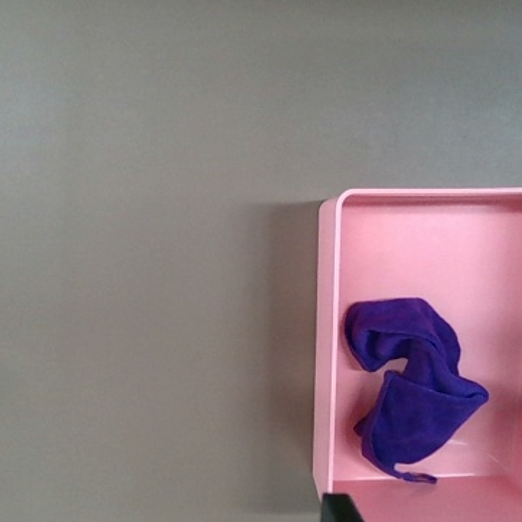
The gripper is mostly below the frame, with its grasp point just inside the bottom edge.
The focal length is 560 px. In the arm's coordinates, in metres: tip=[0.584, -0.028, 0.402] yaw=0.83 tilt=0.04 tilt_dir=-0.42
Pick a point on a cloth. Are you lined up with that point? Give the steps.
Cloth: pixel (424, 401)
Going straight down, the gripper lands at: (179, 298)
Offset right in the image ≈ 0.233 m
Offset up in the image ≈ -0.096 m
Image right, in the arm's axes = (cos(yaw), sin(yaw)) = (cos(0.83), sin(0.83)) = (0.675, 0.738)
Image up, in the arm's axes = (-sin(yaw), cos(yaw)) = (-0.738, 0.675)
Move = offset right * image right + offset up * image up = 0.233 * (0.675, 0.738) + (-0.096) * (-0.738, 0.675) = (0.228, 0.107) m
New position = tip + move = (0.584, -0.028) + (0.228, 0.107) = (0.812, 0.079) m
Length of the move = sqrt(0.228^2 + 0.107^2) = 0.252 m
Lined up (within 0.02 m)? 0.252 >= 0.02, so no
